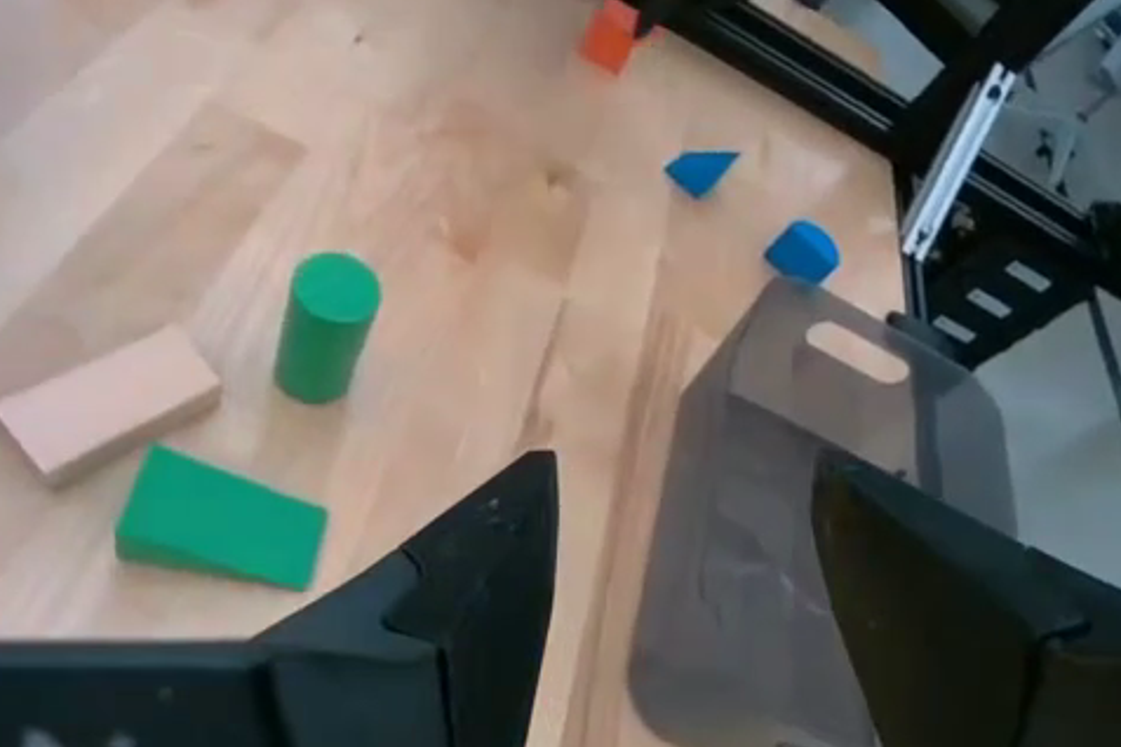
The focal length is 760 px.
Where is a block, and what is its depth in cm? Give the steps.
Position in the image: (78, 419)
Edges: (90, 363), (132, 447)
Apparent size = sqrt((132 - 90)^2 + (447 - 363)^2) = 94 px
Real size ≈ 3.2 cm
Depth = focal length * real size / apparent size = 760 * 3.2 / 94 = 25.9 cm
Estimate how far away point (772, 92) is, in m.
0.595
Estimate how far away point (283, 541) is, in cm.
25.9
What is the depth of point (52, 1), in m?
0.338
